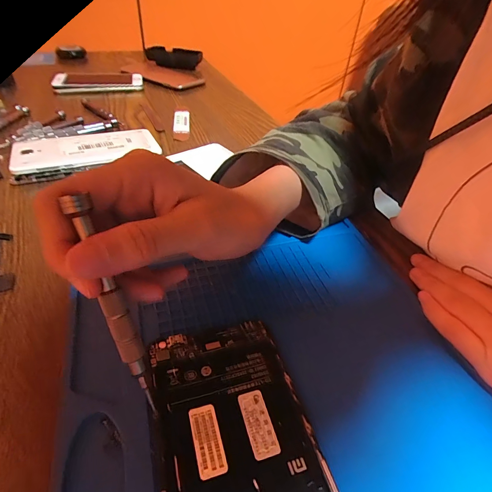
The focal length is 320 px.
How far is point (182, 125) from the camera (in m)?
0.433
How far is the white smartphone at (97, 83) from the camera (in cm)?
52.4
